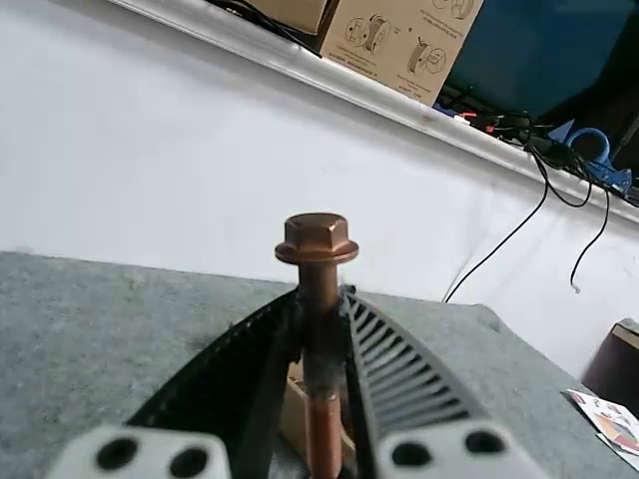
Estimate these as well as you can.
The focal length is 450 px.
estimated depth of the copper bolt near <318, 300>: 12 cm
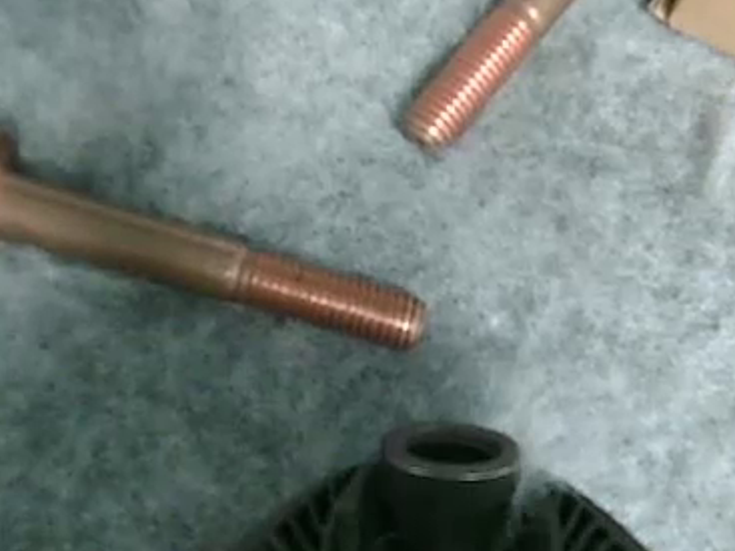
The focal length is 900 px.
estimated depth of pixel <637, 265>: 15 cm
